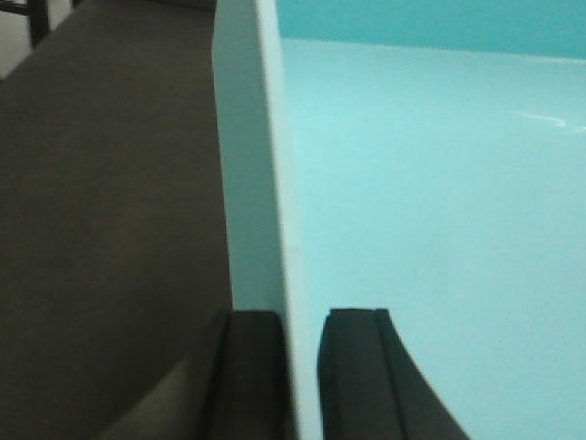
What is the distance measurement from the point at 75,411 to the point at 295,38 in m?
0.323

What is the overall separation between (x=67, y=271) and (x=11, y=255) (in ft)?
0.177

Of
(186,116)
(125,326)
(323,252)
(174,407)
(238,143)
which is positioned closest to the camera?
(174,407)

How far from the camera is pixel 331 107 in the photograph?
232mm

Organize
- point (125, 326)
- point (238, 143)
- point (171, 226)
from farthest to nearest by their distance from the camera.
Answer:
point (171, 226)
point (125, 326)
point (238, 143)

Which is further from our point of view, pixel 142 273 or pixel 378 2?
pixel 142 273

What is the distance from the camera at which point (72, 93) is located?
2.529ft

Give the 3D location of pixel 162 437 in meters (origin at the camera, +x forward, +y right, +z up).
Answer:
(0.072, -0.017, -0.028)

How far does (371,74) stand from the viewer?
0.241m

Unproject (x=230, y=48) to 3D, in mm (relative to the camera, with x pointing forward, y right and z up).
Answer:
(179, -21, 57)

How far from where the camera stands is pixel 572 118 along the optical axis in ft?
0.858

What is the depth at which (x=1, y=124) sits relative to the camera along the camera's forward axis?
68.4 centimetres

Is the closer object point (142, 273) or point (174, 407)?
point (174, 407)

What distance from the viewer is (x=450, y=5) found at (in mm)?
232

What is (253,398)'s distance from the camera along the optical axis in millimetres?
86

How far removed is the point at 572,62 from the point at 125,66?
71.5 cm

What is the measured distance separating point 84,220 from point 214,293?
167 millimetres

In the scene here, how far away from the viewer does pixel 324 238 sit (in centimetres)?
21.6

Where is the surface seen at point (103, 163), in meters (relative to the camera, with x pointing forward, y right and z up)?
(0.670, -0.232, 0.070)

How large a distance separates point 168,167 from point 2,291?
26.2 cm

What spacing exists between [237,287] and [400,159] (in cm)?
9.4

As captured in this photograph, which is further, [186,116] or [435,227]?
[186,116]

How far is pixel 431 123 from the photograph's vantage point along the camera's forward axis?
24.1 centimetres
